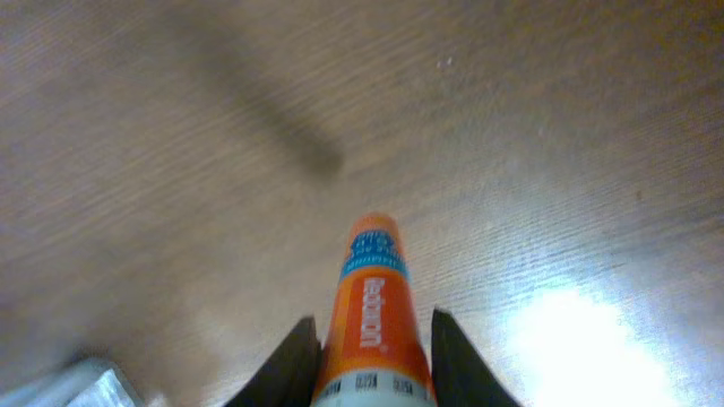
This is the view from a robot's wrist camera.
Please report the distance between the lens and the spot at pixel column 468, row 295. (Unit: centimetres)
about 25.3 cm
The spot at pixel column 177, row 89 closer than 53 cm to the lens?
yes
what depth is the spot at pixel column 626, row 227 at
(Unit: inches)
about 9.3 in
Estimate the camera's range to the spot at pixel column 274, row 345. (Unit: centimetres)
about 27.1 cm
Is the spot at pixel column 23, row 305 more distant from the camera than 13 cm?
yes
